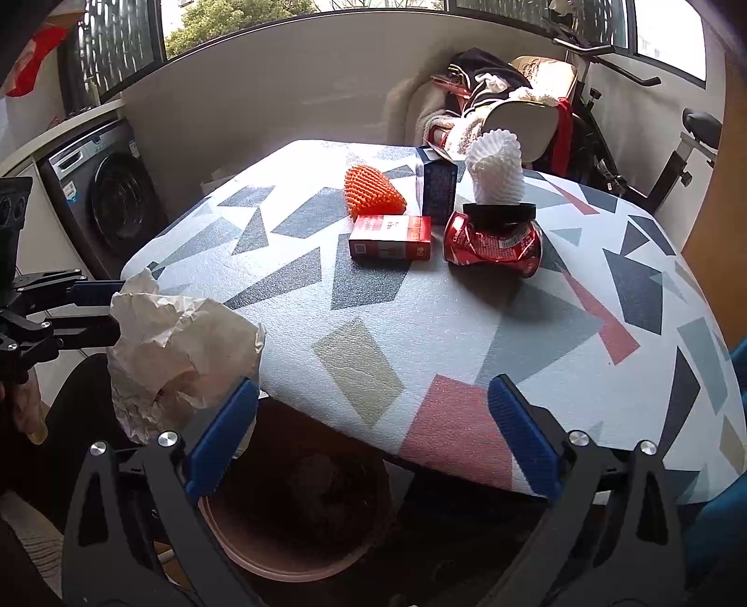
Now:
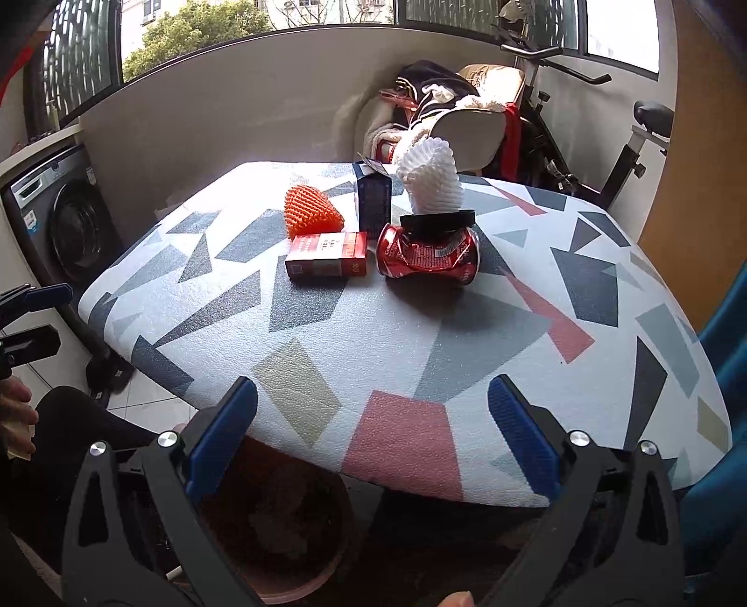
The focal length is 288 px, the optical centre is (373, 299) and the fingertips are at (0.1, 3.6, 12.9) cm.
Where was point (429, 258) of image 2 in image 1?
[494, 248]
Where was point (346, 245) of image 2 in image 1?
[410, 229]
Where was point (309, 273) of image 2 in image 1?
[373, 253]
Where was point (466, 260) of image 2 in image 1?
[530, 254]
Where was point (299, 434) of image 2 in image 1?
[360, 414]
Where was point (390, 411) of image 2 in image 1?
[451, 396]
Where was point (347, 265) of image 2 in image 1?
[411, 248]
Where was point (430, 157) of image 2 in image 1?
[498, 149]
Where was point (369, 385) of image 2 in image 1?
[432, 370]
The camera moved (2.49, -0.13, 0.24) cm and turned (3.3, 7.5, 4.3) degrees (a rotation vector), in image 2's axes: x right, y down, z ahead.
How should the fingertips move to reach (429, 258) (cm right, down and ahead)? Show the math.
In image 1: (494, 248)
Lens distortion: too large to triangulate
Depth: about 27.4 cm
Right of the camera = (x - centre x) * depth / focal length = (429 - 373) * 27.4 / 288 = 5.3 cm
Down from the camera = (y - centre y) * depth / focal length = (258 - 299) * 27.4 / 288 = -3.9 cm
Offset = (right, down, depth) - fingertips = (5.3, -3.9, 27.4) - (0.1, 3.6, 12.9) = (5.2, -7.5, 14.5) cm
Between the fingers? no
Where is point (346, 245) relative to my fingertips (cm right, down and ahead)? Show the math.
In image 1: (410, 229)
Lens distortion: too large to triangulate
Depth: about 31.2 cm
Right of the camera = (x - centre x) * depth / focal length = (346 - 373) * 31.2 / 288 = -2.9 cm
Down from the camera = (y - centre y) * depth / focal length = (245 - 299) * 31.2 / 288 = -5.8 cm
Offset = (right, down, depth) - fingertips = (-2.9, -5.8, 31.2) - (0.1, 3.6, 12.9) = (-3.0, -9.4, 18.3) cm
Between the fingers? no
